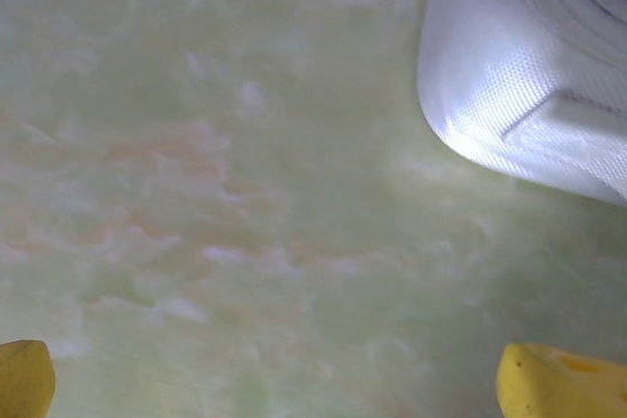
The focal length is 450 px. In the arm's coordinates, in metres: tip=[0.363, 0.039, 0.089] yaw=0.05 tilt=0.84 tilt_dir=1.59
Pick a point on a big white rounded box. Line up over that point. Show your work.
Big white rounded box: at (543, 62)
Where the gripper would land: (268, 342)
Offset right in the image ≈ 0.075 m
Offset up in the image ≈ 0.075 m
Image right, in the arm's axes = (cos(yaw), sin(yaw)) = (cos(0.05), sin(0.05)) = (0.999, 0.050)
Image up, in the arm's axes = (-sin(yaw), cos(yaw)) = (-0.050, 0.999)
Move = offset right × image right + offset up × image up = 0.075 × (0.999, 0.050) + 0.075 × (-0.050, 0.999) = (0.071, 0.079) m
New position = tip + move = (0.363, 0.039) + (0.071, 0.079) = (0.434, 0.118) m
Length of the move = √(0.071² + 0.079²) = 0.106 m
Lined up already (within 0.02 m)? 0.106 ≥ 0.02, so no
